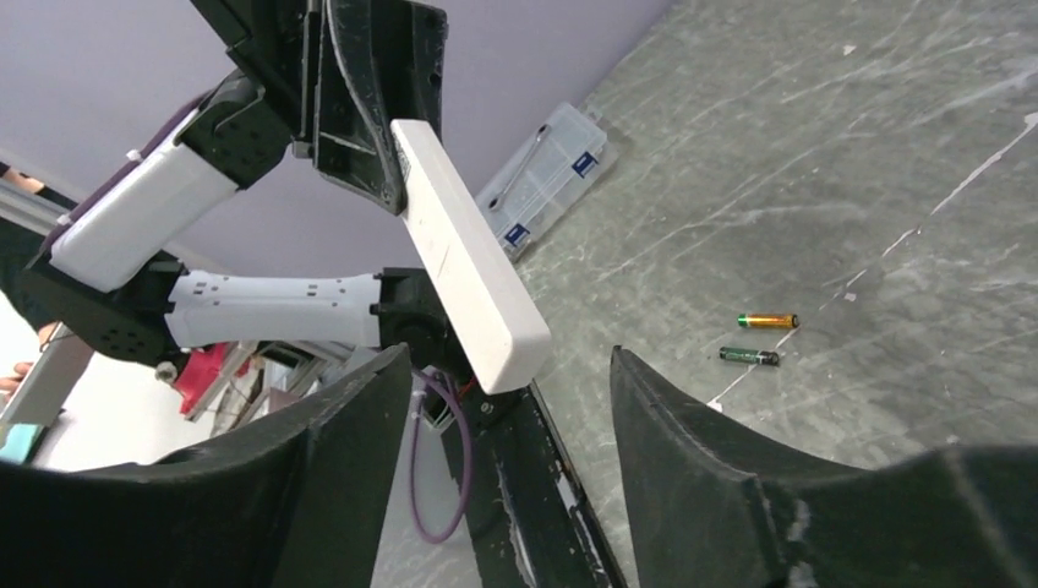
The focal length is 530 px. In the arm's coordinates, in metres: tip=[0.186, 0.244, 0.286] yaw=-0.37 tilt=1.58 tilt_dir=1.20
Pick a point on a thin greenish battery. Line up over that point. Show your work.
Thin greenish battery: at (747, 355)
Where the gripper would land: (842, 558)
Offset right in the image ≈ -0.015 m
Offset up in the image ≈ 0.141 m
Image right, in the arm's axes = (cos(yaw), sin(yaw)) = (cos(-0.37), sin(-0.37)) = (0.932, -0.362)
Image up, in the arm's axes = (-sin(yaw), cos(yaw)) = (0.362, 0.932)
Move = offset right * image right + offset up * image up = -0.015 * (0.932, -0.362) + 0.141 * (0.362, 0.932) = (0.037, 0.137) m
Goal = tip + move = (0.186, 0.244) + (0.037, 0.137) = (0.223, 0.381) m
Length of the move = sqrt(0.037^2 + 0.137^2) = 0.142 m
Lined up before moving (within 0.02 m)? 0.142 >= 0.02, so no
